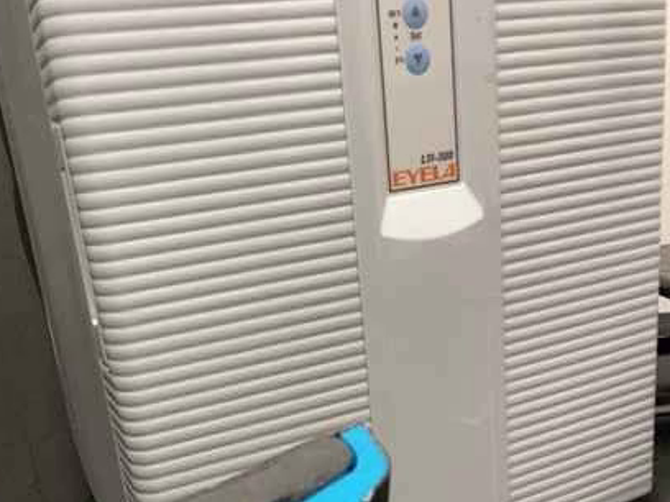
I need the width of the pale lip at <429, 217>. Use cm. 2.1
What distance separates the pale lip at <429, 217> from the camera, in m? 0.336
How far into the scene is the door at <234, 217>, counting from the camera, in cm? 30.5
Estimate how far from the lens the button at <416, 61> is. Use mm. 320
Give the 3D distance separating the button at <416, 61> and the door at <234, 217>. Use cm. 10.6
